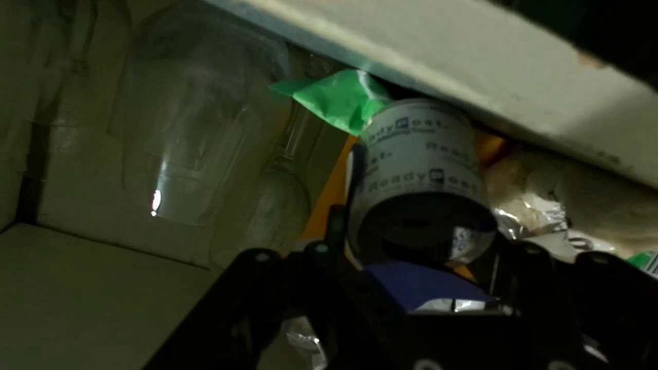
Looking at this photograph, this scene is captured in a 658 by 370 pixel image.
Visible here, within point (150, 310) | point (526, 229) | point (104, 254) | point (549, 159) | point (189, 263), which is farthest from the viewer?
point (189, 263)

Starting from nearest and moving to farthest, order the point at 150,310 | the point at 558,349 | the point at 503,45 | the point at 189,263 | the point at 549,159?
1. the point at 558,349
2. the point at 503,45
3. the point at 549,159
4. the point at 150,310
5. the point at 189,263

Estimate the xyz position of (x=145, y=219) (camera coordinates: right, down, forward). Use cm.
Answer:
(-20.4, 3.6, 41.3)

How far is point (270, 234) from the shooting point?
0.311 metres

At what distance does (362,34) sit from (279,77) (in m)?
0.128

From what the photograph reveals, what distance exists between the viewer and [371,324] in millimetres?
82

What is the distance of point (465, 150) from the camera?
0.137 meters

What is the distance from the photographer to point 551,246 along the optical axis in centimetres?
18.5

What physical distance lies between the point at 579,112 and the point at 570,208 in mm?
71

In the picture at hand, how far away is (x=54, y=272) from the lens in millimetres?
353

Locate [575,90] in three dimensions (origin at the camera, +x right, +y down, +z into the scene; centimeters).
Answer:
(6.4, -2.5, 10.0)

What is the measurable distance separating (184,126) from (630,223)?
20.6cm

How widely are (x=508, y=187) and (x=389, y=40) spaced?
0.453 ft

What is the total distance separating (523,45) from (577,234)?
0.330ft

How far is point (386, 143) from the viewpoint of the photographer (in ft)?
0.462

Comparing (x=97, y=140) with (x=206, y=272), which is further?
(x=206, y=272)

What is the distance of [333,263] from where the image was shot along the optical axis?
112mm

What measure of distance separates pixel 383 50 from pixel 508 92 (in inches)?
1.42

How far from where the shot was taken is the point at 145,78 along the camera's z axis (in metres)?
0.199

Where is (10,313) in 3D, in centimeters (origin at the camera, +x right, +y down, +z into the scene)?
(-25.3, 10.0, 29.8)

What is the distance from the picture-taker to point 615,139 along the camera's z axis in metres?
0.108

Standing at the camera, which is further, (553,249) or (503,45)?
(553,249)

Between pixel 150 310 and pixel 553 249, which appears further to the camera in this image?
pixel 150 310
